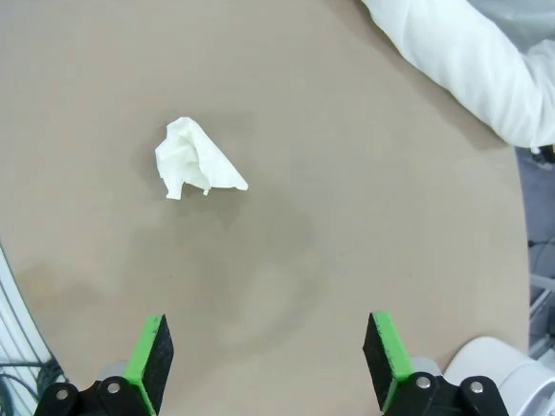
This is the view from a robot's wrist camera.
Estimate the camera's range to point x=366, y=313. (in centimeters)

Point x=366, y=313 sits about 35.0 centimeters away.

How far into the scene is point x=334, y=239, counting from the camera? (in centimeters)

33.3 centimeters.

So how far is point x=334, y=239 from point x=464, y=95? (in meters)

About 0.211 meters apart.

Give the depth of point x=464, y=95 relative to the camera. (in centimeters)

Point x=464, y=95 sits about 32.3 centimeters away.

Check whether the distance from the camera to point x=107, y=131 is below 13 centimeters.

no

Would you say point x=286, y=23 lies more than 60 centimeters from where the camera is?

no

